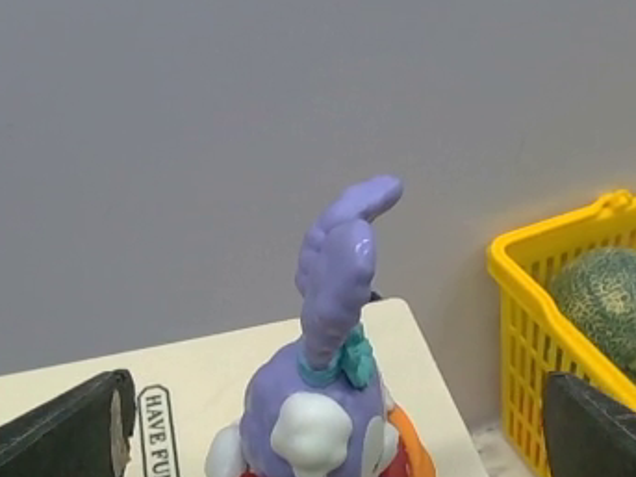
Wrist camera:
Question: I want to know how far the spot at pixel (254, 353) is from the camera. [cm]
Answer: Approximately 24 centimetres.

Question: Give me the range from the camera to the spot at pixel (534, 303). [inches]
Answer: About 22 inches from the camera.

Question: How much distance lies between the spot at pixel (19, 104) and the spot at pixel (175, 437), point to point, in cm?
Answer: Around 25 centimetres, point to point.

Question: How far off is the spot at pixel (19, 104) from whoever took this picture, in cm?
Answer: The depth is 40 centimetres.

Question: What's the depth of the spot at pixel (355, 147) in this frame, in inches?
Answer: Close to 20 inches.

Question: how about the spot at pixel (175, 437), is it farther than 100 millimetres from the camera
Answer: Yep.

